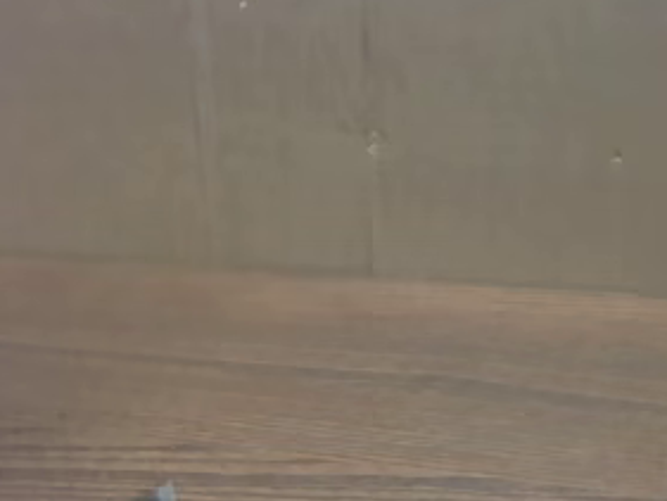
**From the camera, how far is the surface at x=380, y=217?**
644 millimeters.

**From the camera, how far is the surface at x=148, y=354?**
555 millimeters.

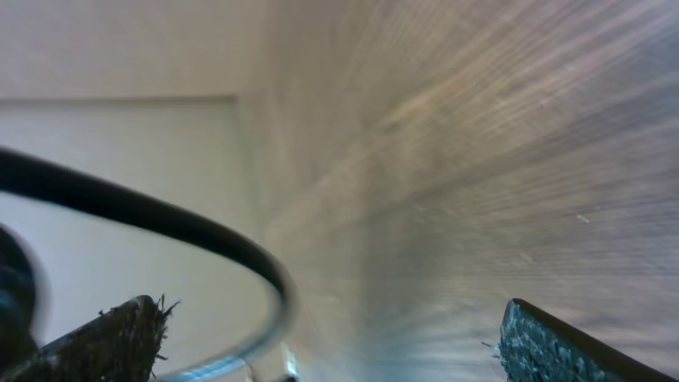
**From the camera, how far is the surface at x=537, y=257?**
193 millimeters.

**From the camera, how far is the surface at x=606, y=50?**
147 millimeters.

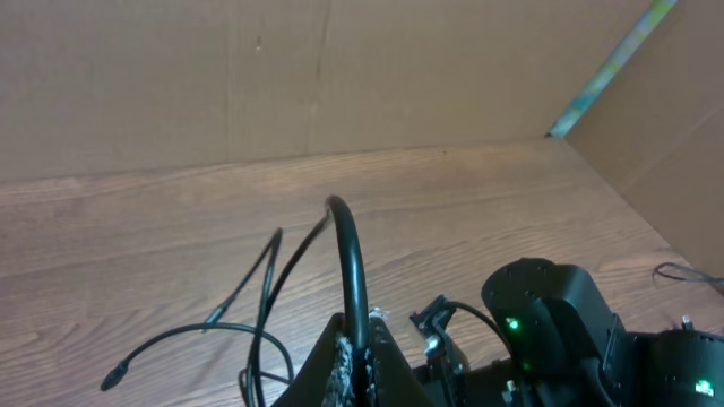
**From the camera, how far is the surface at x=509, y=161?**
886 millimeters.

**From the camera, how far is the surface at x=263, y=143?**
668 millimeters.

